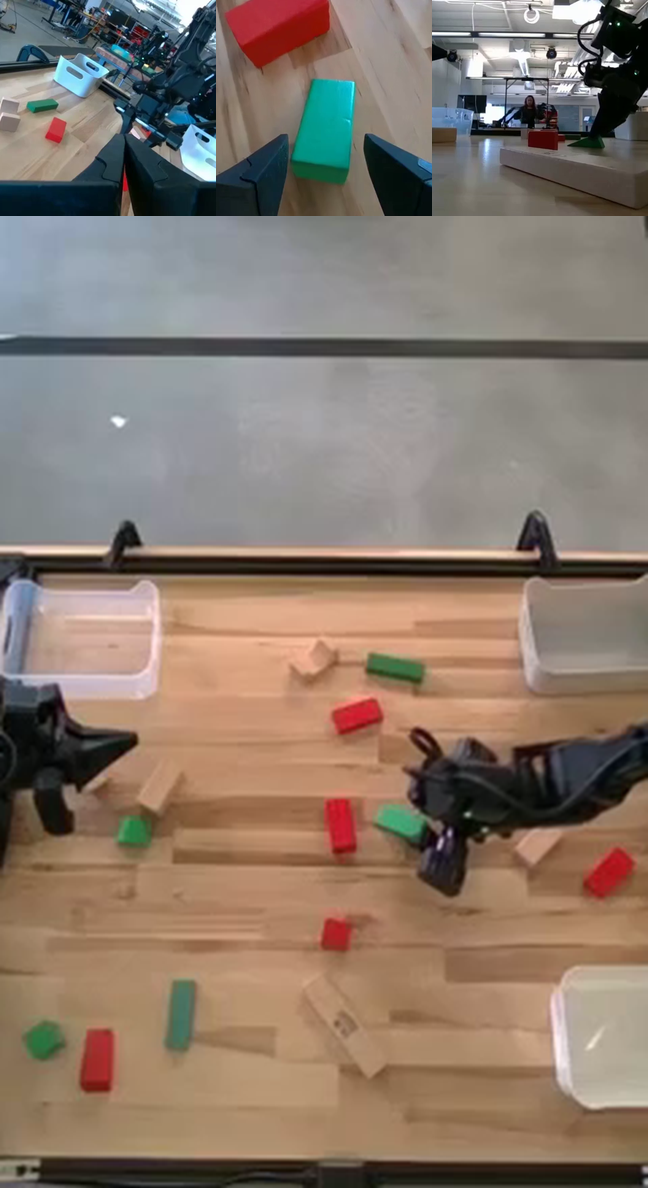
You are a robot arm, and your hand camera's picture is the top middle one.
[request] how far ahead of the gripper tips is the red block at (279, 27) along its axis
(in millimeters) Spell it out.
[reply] thirty-two millimetres
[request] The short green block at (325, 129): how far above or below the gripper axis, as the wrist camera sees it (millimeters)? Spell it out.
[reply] up by six millimetres
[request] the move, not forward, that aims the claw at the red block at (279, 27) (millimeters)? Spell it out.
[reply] left by twenty-nine millimetres / up by sixty-one millimetres
